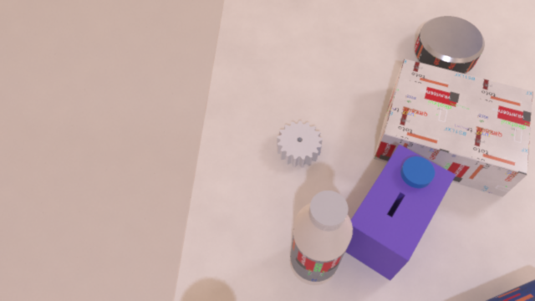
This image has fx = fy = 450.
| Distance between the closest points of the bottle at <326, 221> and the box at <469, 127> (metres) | 0.12 |
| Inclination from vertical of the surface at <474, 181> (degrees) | 0 |
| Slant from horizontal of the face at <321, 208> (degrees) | 0 |
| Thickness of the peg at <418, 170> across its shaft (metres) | 0.03 |
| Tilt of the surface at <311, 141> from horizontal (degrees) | 0 |
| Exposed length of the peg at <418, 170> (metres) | 0.01 |
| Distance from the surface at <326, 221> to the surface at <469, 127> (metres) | 0.25 |
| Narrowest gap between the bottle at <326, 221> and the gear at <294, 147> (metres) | 0.09 |
